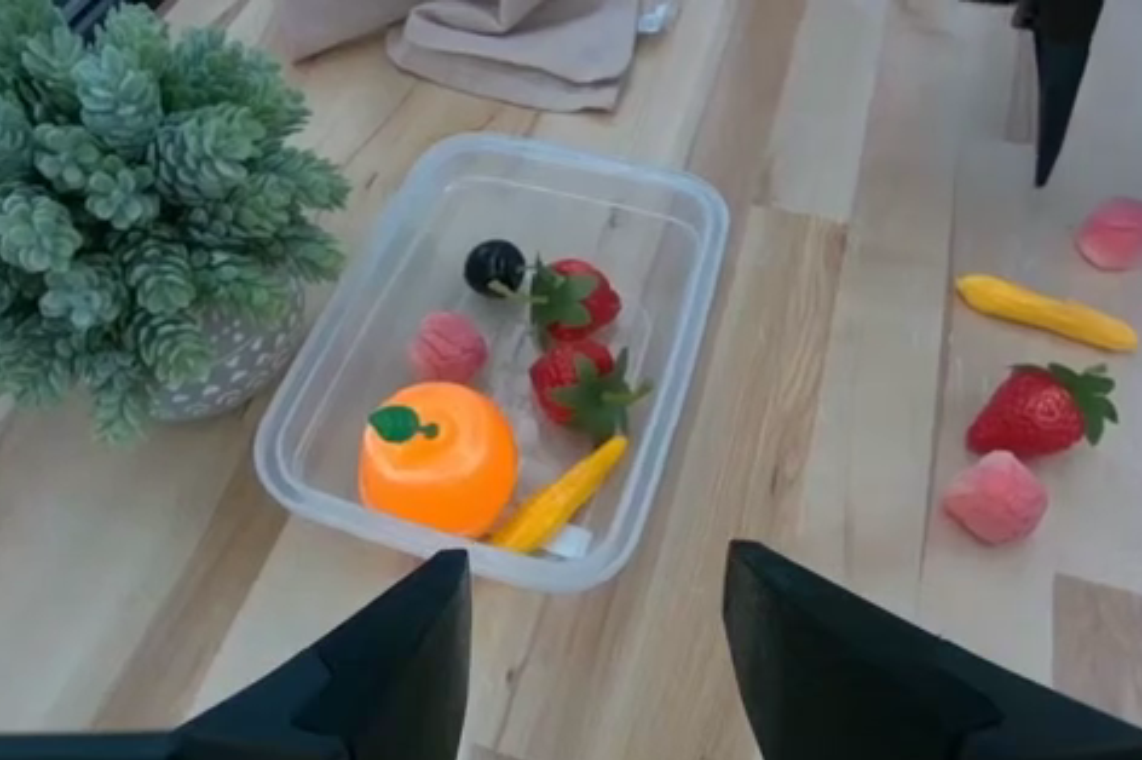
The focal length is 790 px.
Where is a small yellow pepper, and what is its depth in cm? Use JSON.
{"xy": [564, 497], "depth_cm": 27.6}
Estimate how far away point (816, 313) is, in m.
0.329
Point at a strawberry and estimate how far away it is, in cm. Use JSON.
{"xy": [1048, 410], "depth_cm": 27.0}
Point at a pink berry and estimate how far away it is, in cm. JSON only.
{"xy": [993, 499], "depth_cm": 25.9}
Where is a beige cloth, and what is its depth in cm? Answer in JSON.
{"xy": [531, 52], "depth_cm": 39.9}
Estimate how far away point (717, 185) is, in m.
0.369
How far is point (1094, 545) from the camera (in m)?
0.273
